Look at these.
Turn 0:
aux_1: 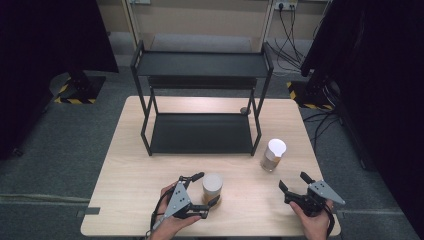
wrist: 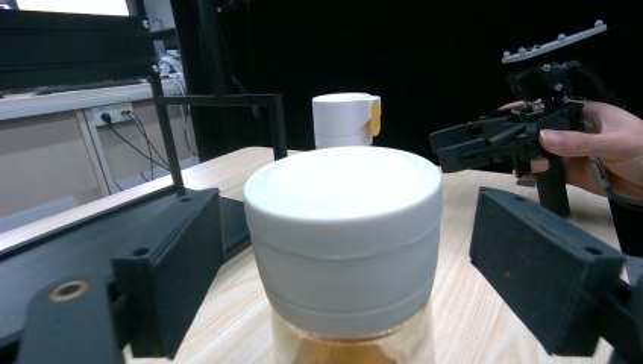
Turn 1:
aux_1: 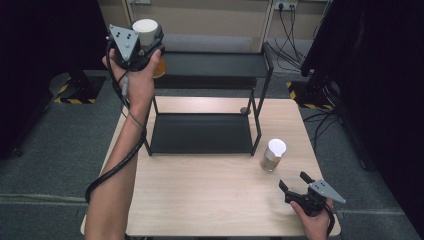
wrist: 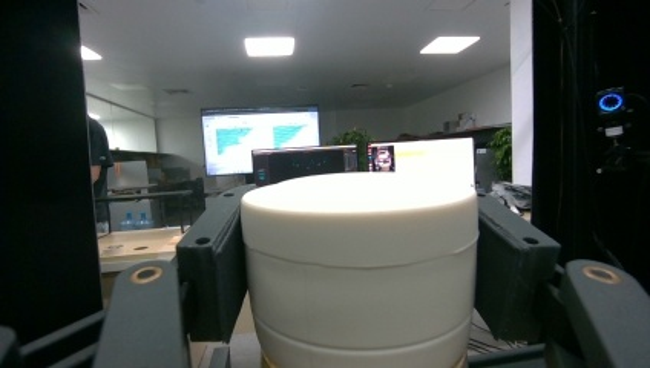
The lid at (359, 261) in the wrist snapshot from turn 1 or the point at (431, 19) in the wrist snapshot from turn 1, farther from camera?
point at (431, 19) in the wrist snapshot from turn 1
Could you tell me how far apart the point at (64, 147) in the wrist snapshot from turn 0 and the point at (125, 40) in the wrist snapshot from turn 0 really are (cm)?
117.3
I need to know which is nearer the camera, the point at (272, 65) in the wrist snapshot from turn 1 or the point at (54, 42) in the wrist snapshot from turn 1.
point at (54, 42) in the wrist snapshot from turn 1
